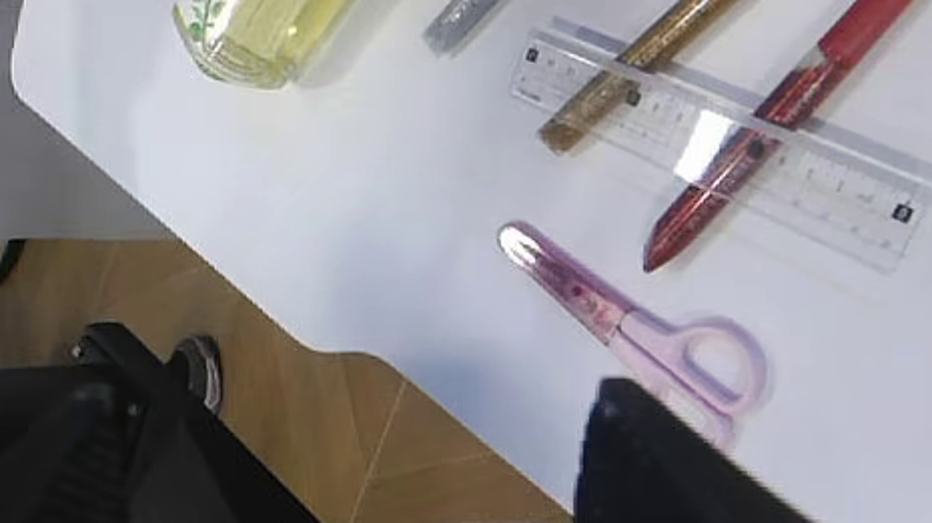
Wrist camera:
Could a small leftward step, from the camera's view, help line the gripper up with the scissors? Answer: no
Does a leftward nudge carry the scissors away from the centre or toward the centre of the image? Answer: toward the centre
